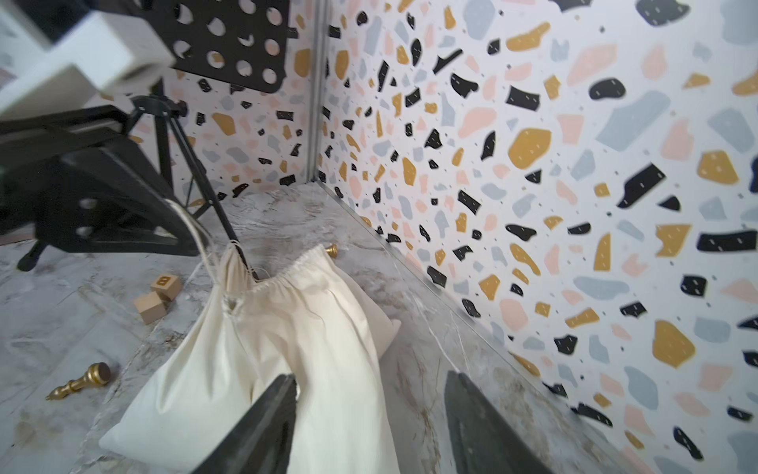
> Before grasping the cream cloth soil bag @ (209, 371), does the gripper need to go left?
yep
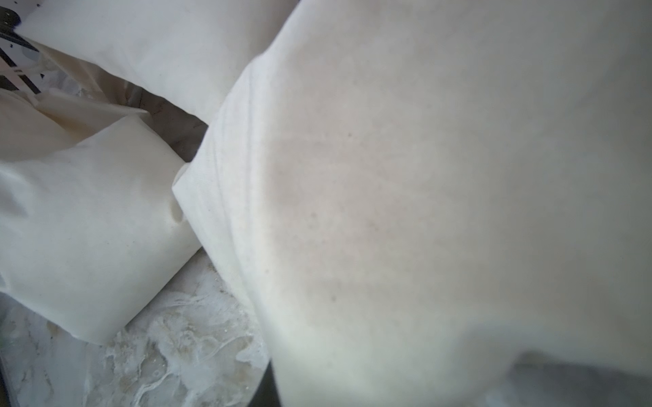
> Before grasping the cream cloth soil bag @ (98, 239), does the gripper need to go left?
yep
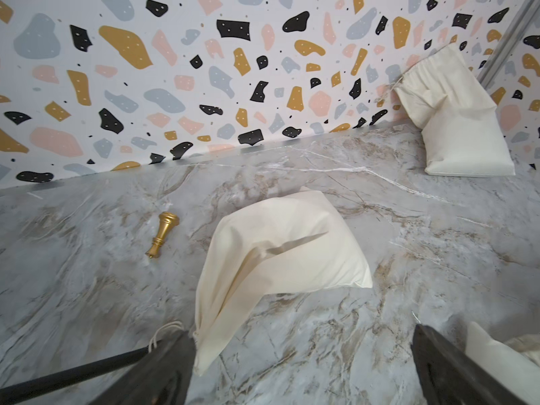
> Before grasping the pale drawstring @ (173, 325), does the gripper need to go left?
yep
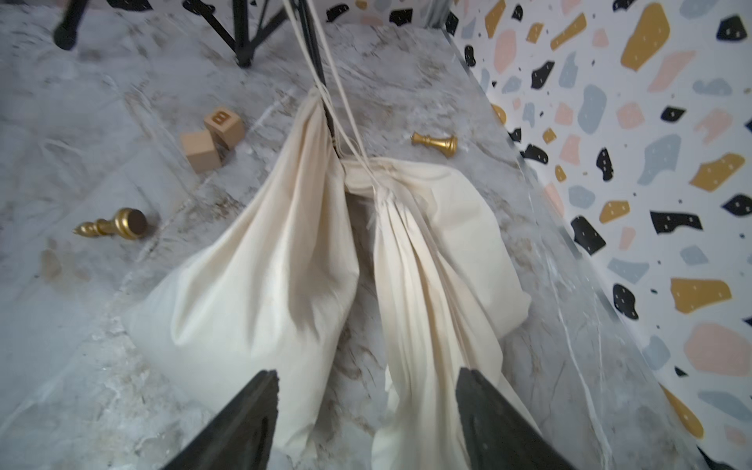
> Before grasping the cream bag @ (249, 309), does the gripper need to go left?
yep
